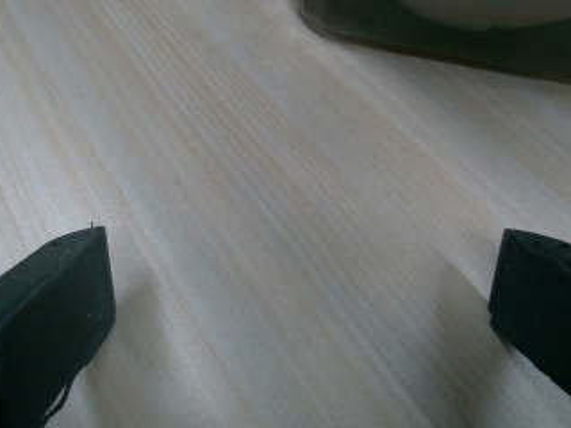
Prompt: Let me check the distance from the spot at pixel (81, 173) to the spot at pixel (18, 393). In mm, please. Roughly is fine.
Response: 72

Prompt: What's the 3D distance the spot at pixel (84, 214) to the spot at pixel (534, 189)? In mm, please. Roughly is fine.
Response: 129

Prompt: Please estimate how far the spot at pixel (254, 123) lies from the spot at pixel (289, 277). In mm, please. Roughly is fine.
Response: 51

Prompt: Which is nearest the camera out of the spot at pixel (534, 189) and the spot at pixel (18, 393)?
Response: spot at pixel (18, 393)

Prompt: which is deeper the spot at pixel (429, 98) or the spot at pixel (84, 214)
Response: spot at pixel (429, 98)

Prompt: From the camera's point of view, which is nearer: the spot at pixel (289, 277) or the spot at pixel (254, 123)?
Response: spot at pixel (289, 277)

Prompt: does the spot at pixel (81, 173) sit further than 50 millimetres away from the lens
Response: yes

